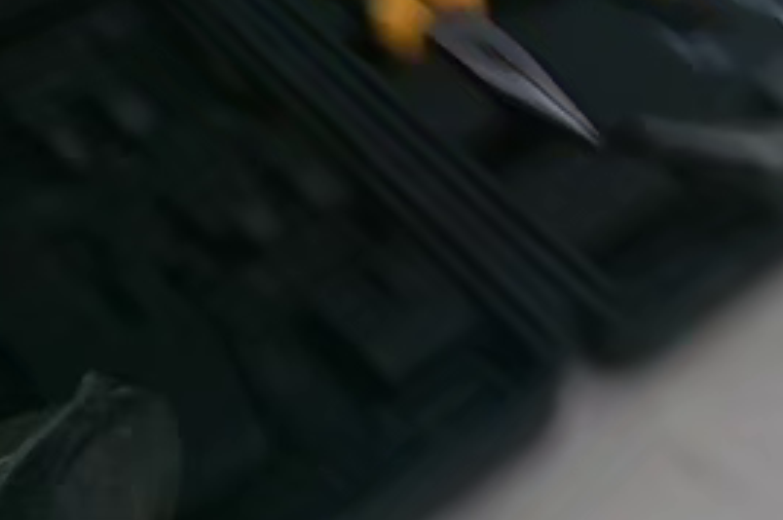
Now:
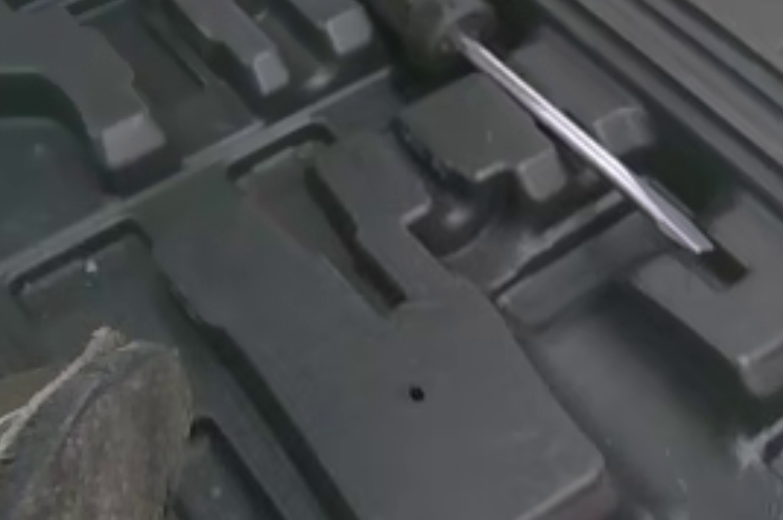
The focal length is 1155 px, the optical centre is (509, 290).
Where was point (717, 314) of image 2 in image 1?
[369, 326]
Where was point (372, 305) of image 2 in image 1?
[124, 323]
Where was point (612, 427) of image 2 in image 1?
[284, 407]
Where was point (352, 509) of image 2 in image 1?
hidden
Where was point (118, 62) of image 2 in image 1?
out of view
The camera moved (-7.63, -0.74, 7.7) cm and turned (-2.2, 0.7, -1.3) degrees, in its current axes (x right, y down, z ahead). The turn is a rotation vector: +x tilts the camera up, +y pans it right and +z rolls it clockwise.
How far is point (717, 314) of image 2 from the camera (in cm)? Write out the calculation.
Same point in image 1: (369, 326)
Lens distortion: small
Without the rotation = (369, 326) rotated by (2.2, -0.7, 1.3) degrees = (354, 278)
Shift in x = 354 − 717 = -363 px
Pixels from centre = 354 − 509 = -155 px
Depth = (focal length × move right − pixels from centre × move ahead) / shift = (1155 × (-7.63) − (-155) × 7.7) / (-363) = (-8812.65 − (-1193.5)) / (-363) = -7619.15 / (-363) = 21.0 cm
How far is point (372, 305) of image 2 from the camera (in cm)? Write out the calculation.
Same point in image 1: (124, 323)
Lens distortion: small
Without the rotation = (124, 323) rotated by (2.2, -0.7, 1.3) degrees = (108, 270)
Shift in x = 108 − 372 = -264 px
Pixels from centre = 108 − 509 = -401 px
Depth = (focal length × move right − pixels from centre × move ahead) / shift = (1155 × (-7.63) − (-401) × 7.7) / (-264) = (-8812.65 − (-3087.7)) / (-264) = -5724.95 / (-264) = 21.7 cm
